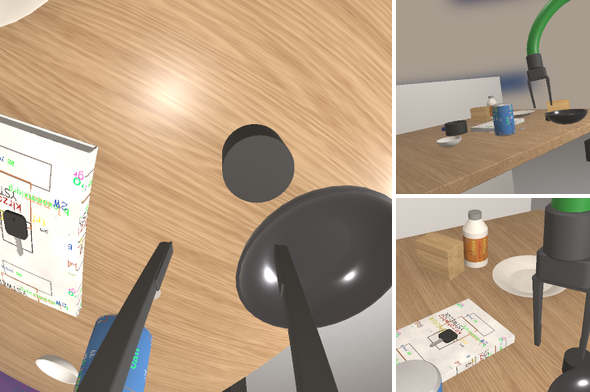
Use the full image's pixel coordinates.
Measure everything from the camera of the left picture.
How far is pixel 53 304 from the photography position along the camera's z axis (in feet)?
0.942

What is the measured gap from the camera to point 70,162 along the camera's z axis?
20.2cm

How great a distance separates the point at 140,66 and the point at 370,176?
0.203 m

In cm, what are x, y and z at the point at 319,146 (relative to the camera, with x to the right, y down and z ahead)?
(9.4, -3.8, 19.8)

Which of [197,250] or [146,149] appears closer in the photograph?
[146,149]

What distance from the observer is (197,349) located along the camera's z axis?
33.3cm

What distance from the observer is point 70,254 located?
0.809 feet

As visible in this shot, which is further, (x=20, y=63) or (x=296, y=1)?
(x=20, y=63)

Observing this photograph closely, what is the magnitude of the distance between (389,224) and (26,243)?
0.341 m

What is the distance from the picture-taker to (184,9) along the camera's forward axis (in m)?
0.162

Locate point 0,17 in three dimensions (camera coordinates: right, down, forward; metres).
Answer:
(-0.156, -0.133, 0.150)

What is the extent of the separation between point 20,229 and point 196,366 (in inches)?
11.61

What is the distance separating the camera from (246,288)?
0.756ft

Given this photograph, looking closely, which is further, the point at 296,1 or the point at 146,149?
the point at 146,149

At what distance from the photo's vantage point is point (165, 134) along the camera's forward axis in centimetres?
20.5

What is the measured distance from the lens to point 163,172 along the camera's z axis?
219 millimetres

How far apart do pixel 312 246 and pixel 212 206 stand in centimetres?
10.0
